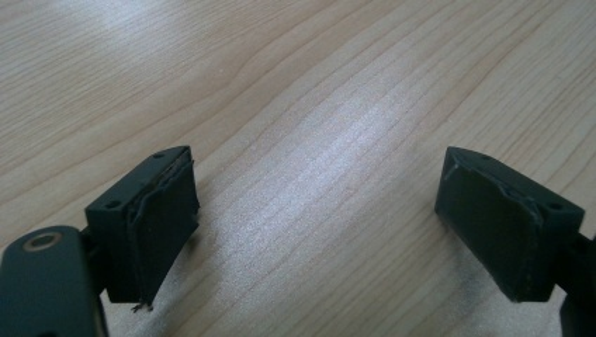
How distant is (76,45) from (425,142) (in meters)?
0.15

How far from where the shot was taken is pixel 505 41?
0.14 meters

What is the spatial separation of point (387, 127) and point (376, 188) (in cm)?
2.6

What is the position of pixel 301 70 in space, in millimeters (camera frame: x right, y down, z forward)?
(2, -41, 128)

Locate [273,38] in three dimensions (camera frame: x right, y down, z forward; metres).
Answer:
(-0.010, -0.058, 0.135)

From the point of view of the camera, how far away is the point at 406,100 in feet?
0.40

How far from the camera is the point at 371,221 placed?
0.335 ft

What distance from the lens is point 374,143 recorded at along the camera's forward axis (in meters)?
0.11

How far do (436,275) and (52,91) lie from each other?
0.16 meters

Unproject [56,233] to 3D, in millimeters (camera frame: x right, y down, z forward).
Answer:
(-49, 14, 62)

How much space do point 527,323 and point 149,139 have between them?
0.14 m

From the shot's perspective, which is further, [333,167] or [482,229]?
[333,167]

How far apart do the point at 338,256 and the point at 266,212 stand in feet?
0.09

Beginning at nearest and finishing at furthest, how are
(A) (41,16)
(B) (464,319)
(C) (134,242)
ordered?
(C) (134,242), (B) (464,319), (A) (41,16)

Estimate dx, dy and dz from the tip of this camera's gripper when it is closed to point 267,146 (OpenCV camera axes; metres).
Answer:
(-0.021, -0.015, 0.002)

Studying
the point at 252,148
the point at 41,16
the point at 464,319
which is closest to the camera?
the point at 464,319

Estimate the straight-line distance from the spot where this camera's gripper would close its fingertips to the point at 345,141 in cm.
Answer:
1.9

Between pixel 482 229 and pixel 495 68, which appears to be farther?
pixel 495 68

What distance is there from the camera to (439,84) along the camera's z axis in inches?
4.93

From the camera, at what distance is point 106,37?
0.440 feet

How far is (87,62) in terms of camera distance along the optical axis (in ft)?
0.42

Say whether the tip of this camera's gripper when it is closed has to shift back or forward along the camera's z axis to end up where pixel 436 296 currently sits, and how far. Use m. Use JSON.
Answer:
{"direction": "back", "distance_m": 0.020}

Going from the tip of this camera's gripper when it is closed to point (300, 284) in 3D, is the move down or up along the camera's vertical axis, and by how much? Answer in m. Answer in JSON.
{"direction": "down", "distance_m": 0.029}

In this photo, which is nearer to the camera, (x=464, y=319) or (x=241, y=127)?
(x=464, y=319)

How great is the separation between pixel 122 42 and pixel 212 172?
0.08m

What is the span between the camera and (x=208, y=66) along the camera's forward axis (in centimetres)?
12.9

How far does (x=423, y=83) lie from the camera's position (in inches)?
4.94
